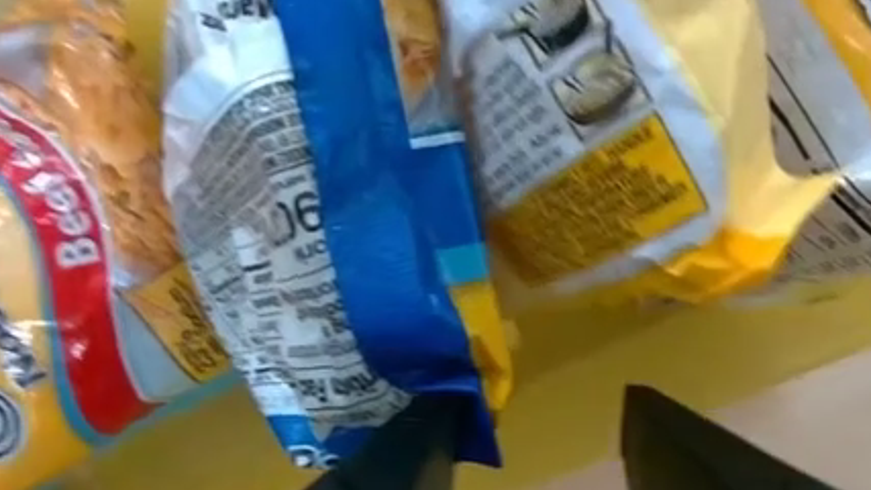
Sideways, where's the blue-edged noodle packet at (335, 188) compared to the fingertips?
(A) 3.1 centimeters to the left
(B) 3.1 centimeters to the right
A
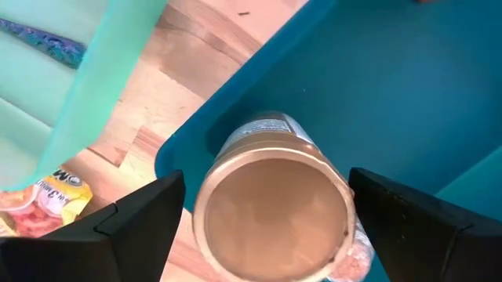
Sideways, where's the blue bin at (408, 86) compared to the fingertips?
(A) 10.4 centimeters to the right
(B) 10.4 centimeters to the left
A
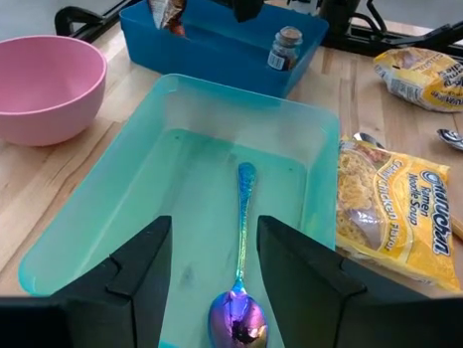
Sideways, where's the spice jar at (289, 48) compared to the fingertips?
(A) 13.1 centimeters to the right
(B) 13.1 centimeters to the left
A
